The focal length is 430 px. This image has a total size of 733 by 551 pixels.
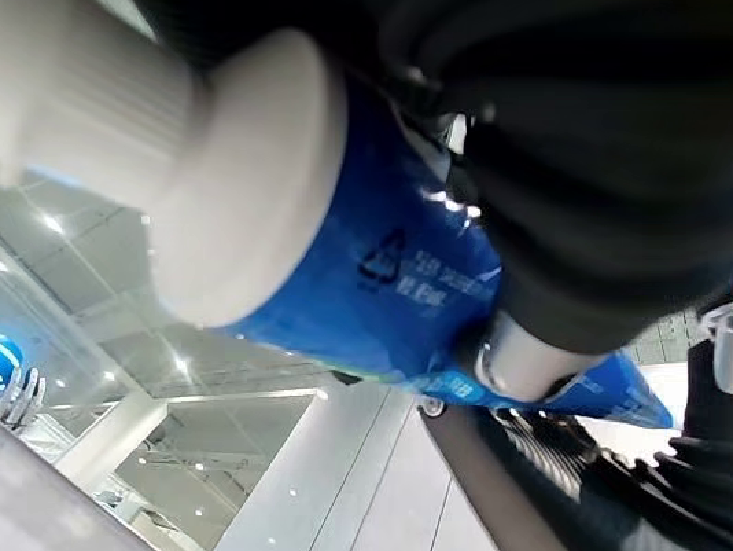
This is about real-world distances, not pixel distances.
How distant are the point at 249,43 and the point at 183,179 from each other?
2.3 cm

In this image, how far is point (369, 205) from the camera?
0.248 feet

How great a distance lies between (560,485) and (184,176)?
17.6 centimetres

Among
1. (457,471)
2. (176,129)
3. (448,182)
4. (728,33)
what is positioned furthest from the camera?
(457,471)

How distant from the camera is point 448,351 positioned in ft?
0.360

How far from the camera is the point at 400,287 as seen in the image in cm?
9.1

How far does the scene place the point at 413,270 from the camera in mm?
86

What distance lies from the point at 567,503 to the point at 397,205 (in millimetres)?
151

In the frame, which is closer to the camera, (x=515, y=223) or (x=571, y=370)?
(x=515, y=223)

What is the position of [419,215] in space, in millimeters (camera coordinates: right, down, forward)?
(10, -11, 82)

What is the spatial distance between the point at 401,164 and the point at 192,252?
3.9cm

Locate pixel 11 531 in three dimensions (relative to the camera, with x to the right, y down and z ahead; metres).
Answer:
(-0.256, 0.185, 0.310)

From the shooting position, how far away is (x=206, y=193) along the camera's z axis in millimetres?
72

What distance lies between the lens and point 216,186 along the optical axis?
7.1 centimetres

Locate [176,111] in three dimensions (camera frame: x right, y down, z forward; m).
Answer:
(-0.027, -0.023, 0.064)

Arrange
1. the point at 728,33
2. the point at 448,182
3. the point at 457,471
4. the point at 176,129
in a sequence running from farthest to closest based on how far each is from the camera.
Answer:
the point at 457,471 → the point at 448,182 → the point at 176,129 → the point at 728,33

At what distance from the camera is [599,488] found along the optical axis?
17.2 centimetres

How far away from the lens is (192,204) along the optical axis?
7.2 centimetres

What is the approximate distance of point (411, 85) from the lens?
66 mm

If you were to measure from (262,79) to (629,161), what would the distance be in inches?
2.07

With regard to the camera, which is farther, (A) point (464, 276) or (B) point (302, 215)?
(A) point (464, 276)

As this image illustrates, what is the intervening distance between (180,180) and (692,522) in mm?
259
